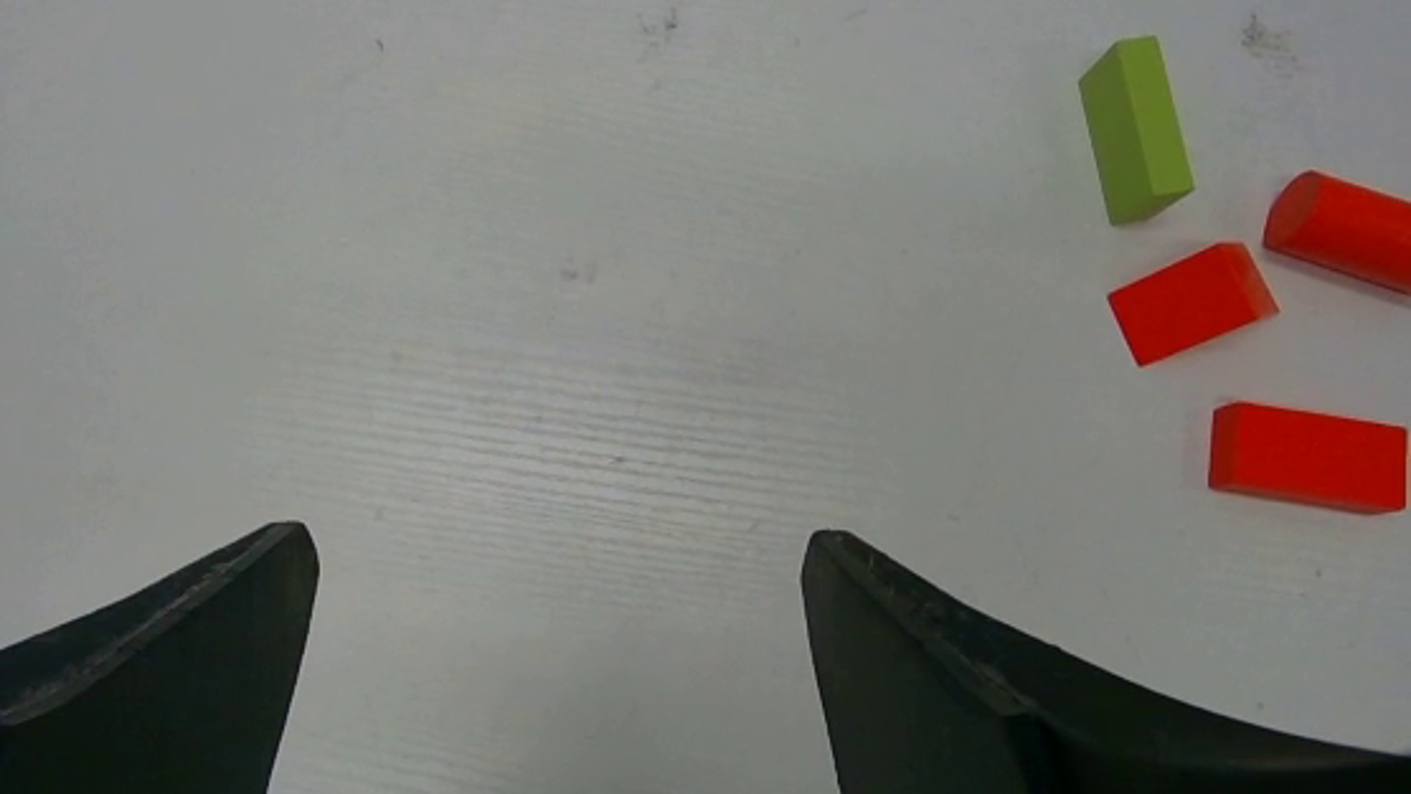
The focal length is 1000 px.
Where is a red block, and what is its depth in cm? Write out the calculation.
Pixel: (1209, 292)
Edges: (1174, 265), (1208, 339)
Size in the image = sqrt((1208 - 1174)^2 + (339 - 265)^2) = 81 px
Actual size ≈ 2.4 cm
Depth = focal length * actual size / size in the image = 1000 * 2.4 / 81 = 29.6 cm
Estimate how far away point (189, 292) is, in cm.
31.3
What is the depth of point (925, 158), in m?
0.314
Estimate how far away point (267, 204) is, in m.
0.317
